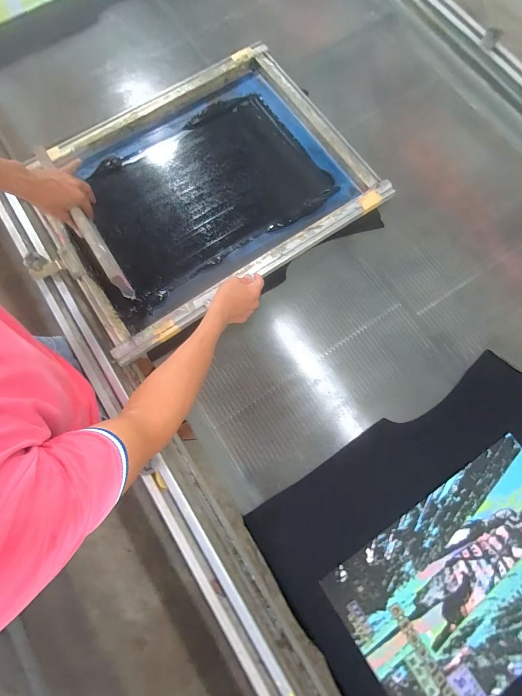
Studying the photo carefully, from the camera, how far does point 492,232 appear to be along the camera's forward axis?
71.3 cm

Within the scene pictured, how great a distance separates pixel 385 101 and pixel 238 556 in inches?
45.71

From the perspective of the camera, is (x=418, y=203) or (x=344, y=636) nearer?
(x=344, y=636)

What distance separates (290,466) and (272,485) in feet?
0.17

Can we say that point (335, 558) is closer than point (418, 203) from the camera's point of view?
Yes

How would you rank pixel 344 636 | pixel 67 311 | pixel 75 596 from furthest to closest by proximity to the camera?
pixel 75 596 → pixel 67 311 → pixel 344 636

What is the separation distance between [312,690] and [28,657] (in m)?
1.16

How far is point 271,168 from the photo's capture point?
0.73 meters

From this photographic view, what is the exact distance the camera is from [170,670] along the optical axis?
1.11 metres

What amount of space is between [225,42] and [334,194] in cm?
54.4

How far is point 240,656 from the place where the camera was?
20.30 inches

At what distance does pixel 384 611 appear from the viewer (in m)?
0.55

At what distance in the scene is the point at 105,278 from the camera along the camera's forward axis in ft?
2.15

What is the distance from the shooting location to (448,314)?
67.1 centimetres

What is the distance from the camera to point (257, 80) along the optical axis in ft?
2.50

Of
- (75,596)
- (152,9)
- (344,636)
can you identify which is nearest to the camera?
(344,636)

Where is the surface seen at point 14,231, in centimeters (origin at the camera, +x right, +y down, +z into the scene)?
(-54.5, -25.7, 66.0)

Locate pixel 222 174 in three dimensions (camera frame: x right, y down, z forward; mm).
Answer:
(-94, -421, 727)

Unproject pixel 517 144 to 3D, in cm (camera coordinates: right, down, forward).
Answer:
(62.4, -49.5, 72.6)

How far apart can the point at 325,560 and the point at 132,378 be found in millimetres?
529

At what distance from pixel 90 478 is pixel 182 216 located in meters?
0.63

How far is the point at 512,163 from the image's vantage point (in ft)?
2.37
